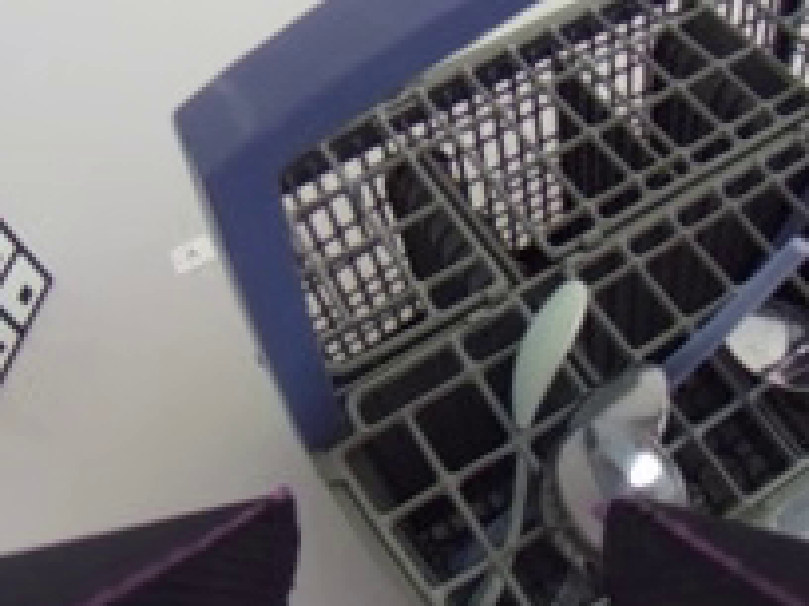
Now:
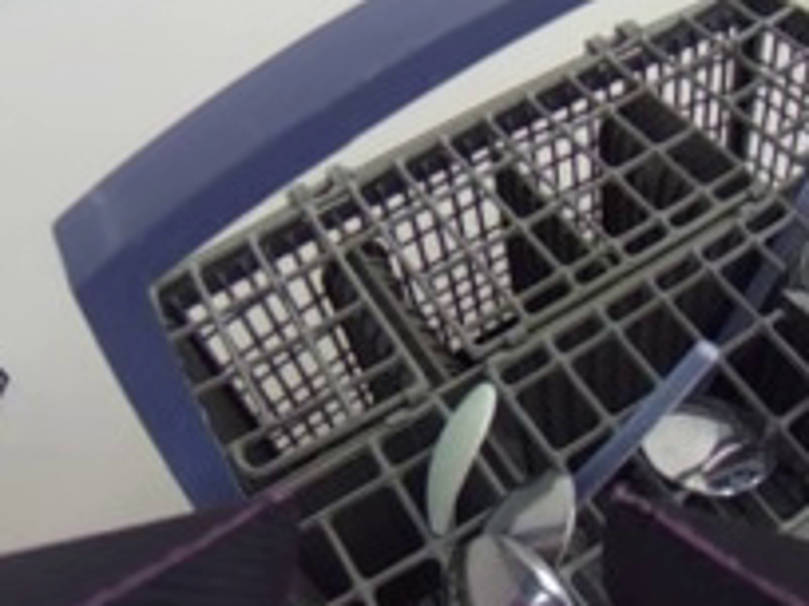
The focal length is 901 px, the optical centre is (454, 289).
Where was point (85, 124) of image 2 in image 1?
[132, 30]
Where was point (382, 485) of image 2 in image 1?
[465, 381]
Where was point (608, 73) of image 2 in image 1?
out of view
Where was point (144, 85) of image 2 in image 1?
out of view
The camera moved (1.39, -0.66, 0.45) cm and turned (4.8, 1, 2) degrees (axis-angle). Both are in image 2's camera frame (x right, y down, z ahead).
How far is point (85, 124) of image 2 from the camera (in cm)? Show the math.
In image 1: (132, 30)
Lens distortion: too large to triangulate
Depth ≈ 47.4 cm
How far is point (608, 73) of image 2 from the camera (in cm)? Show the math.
In image 1: out of view, so can't triangulate
Depth ≈ 26.3 cm
